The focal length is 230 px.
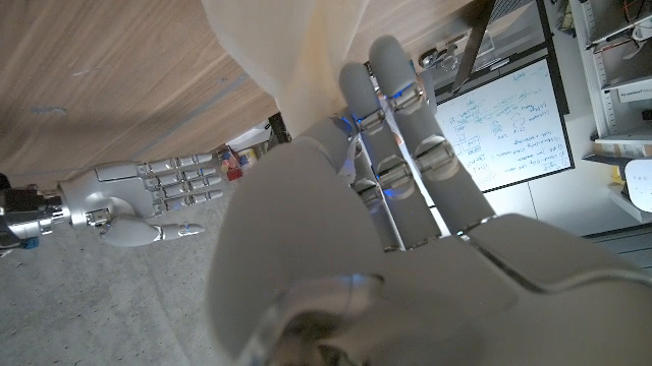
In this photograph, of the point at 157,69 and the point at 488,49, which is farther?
the point at 488,49

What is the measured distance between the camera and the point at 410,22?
481 millimetres

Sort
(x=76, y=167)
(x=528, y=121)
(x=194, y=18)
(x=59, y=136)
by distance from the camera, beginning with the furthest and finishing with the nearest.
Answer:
1. (x=528, y=121)
2. (x=76, y=167)
3. (x=59, y=136)
4. (x=194, y=18)

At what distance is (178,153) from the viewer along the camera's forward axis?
0.696 m

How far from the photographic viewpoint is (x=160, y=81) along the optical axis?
13.47 inches

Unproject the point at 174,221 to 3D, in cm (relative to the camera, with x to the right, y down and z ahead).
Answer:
(-61.4, 10.0, 90.9)

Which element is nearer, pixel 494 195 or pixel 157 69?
pixel 157 69

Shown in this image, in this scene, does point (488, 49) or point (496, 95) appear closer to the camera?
point (488, 49)

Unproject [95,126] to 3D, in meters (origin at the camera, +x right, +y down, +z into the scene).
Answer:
(-0.397, -0.107, 0.387)

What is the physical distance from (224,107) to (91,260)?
1.979 ft

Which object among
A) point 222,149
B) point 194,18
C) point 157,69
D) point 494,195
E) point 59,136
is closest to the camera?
point 194,18

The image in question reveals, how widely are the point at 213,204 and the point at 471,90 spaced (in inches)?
77.67

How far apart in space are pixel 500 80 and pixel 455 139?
472mm

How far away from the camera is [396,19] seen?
44.6 centimetres

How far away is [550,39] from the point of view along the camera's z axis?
62.69 inches

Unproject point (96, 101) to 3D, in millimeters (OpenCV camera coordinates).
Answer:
(-333, -124, 326)

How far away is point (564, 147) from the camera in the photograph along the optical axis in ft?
5.377

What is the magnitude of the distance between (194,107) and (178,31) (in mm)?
210

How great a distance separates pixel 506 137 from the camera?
174.2 centimetres

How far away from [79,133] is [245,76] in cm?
29.2

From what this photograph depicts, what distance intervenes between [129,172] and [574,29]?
8.760 ft

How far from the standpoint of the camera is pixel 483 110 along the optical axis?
1761 mm

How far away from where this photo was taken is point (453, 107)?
1824mm
